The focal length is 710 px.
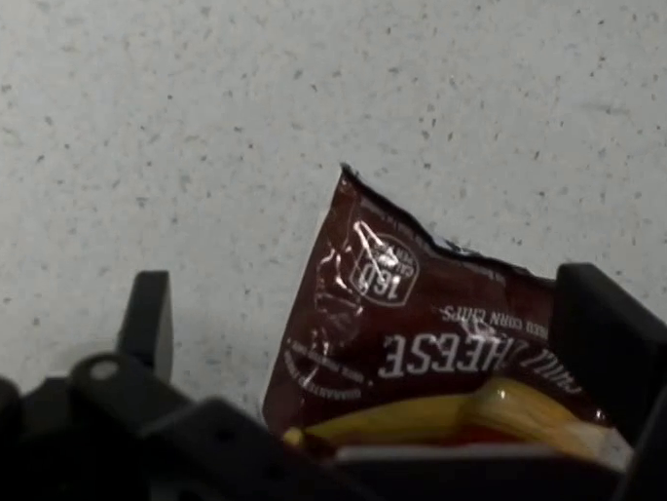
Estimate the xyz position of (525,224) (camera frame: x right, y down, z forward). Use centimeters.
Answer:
(6.3, -0.9, 25.0)

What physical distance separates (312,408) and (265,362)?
32 millimetres

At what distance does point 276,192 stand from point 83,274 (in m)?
0.067

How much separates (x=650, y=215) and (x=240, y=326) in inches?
5.68

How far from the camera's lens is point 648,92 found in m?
0.252

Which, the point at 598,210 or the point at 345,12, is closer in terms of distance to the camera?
the point at 345,12

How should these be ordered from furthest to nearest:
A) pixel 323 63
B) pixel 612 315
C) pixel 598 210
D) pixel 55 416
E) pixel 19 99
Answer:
pixel 598 210, pixel 323 63, pixel 19 99, pixel 612 315, pixel 55 416

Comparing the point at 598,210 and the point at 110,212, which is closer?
the point at 110,212

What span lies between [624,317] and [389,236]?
0.304 feet

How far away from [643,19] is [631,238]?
0.073 m

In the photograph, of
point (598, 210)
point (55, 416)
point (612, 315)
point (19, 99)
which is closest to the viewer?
point (55, 416)

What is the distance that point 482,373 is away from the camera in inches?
8.32

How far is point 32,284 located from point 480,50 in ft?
0.531

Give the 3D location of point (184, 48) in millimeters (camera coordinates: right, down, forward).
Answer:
(-46, -63, 213)

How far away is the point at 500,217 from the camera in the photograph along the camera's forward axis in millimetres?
247

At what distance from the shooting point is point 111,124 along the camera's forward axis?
0.212 m

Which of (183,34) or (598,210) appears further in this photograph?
(598,210)

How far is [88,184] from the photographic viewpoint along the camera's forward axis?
0.699 feet

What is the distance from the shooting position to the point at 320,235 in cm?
23.1

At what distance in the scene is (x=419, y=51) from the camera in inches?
9.10

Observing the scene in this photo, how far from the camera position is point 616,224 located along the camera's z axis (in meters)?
0.257

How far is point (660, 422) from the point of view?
9.8 cm

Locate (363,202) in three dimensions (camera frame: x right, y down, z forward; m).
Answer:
(0.009, -0.016, 0.231)
